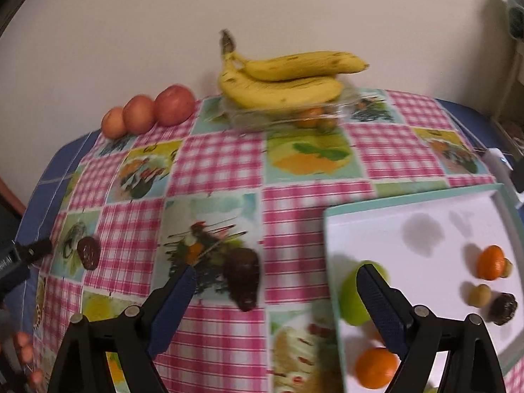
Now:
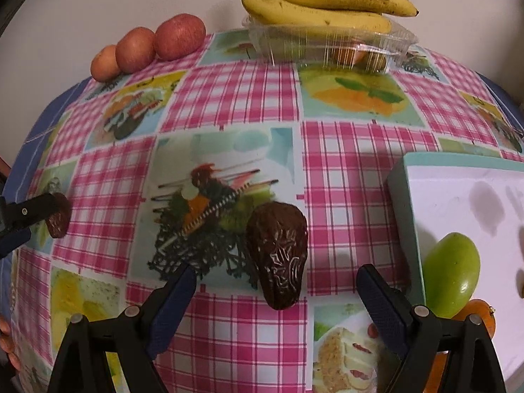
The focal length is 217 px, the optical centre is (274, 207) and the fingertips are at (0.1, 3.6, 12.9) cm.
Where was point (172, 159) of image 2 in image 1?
[177, 217]
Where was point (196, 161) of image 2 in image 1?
[193, 219]
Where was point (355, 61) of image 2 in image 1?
[311, 125]
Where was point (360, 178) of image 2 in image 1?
[303, 226]
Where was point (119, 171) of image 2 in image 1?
[138, 223]
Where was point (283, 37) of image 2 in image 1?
[252, 114]
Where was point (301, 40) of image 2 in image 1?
[265, 117]
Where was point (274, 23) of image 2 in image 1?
[242, 108]
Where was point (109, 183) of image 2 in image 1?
[131, 231]
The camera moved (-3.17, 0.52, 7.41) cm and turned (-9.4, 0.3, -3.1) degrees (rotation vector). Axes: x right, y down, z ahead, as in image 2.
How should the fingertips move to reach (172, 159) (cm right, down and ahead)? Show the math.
Same point in image 1: (177, 217)
Lens distortion: too large to triangulate
Depth by eye ≈ 15.5 cm
Right of the camera ≈ -8.1 cm
Down from the camera ≈ -3.8 cm
Offset = (right, down, depth) - fingertips = (-8.1, -3.8, 15.5) - (0.1, 3.6, 12.9) = (-8.2, -7.4, 2.6) cm
Between the fingers? no
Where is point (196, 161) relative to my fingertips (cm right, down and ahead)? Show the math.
Same point in image 1: (193, 219)
Lens distortion: too large to triangulate
Depth by eye ≈ 15.3 cm
Right of the camera ≈ -5.9 cm
Down from the camera ≈ -3.4 cm
Offset = (right, down, depth) - fingertips = (-5.9, -3.4, 15.3) - (0.1, 3.6, 12.9) = (-6.0, -7.0, 2.4) cm
Between the fingers? no
